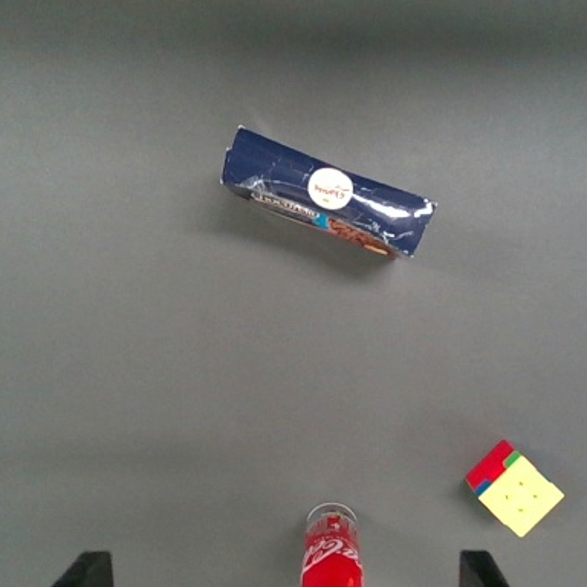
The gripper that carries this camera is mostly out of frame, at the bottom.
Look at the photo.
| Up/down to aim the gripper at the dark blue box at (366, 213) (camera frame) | up |
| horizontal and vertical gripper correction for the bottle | 2.0 cm right, 15.9 cm down |
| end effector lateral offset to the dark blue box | 4.3 cm right |
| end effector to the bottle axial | 28.9 cm |
